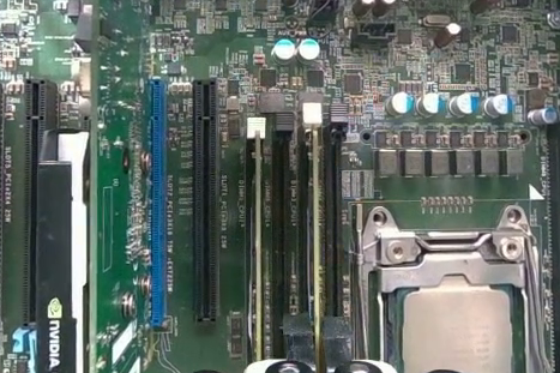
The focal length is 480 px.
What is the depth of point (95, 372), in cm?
11.1
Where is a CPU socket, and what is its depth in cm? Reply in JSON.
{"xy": [449, 306], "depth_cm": 18.3}
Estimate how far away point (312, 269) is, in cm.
17.9
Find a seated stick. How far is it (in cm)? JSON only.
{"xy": [257, 245], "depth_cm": 17.9}
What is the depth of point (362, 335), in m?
0.184
